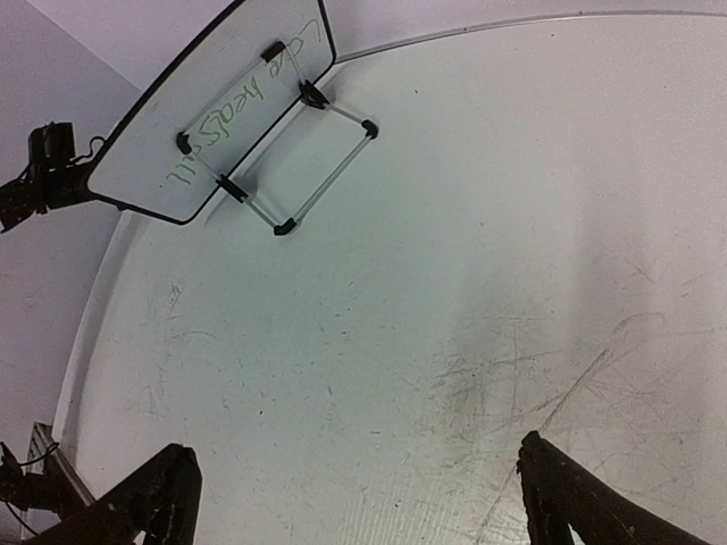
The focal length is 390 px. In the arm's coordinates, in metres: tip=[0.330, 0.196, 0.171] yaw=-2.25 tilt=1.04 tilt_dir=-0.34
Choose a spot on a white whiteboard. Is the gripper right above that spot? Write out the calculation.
White whiteboard: at (218, 91)
Going straight down, the gripper lands at: (489, 459)
Gap right in the image ≈ -0.173 m
Gap up in the image ≈ 0.321 m
Image right, in the arm's axes = (cos(yaw), sin(yaw)) = (cos(-2.25), sin(-2.25)) = (-0.628, -0.778)
Image up, in the arm's axes = (-sin(yaw), cos(yaw)) = (0.778, -0.628)
Move = gap right * image right + gap up * image up = -0.173 * (-0.628, -0.778) + 0.321 * (0.778, -0.628) = (0.358, -0.067) m
Target = tip + move = (0.330, 0.196) + (0.358, -0.067) = (0.688, 0.129) m
Length of the move = sqrt(0.358^2 + (-0.067)^2) = 0.364 m
Lined up (within 0.02 m)? 0.364 >= 0.02, so no
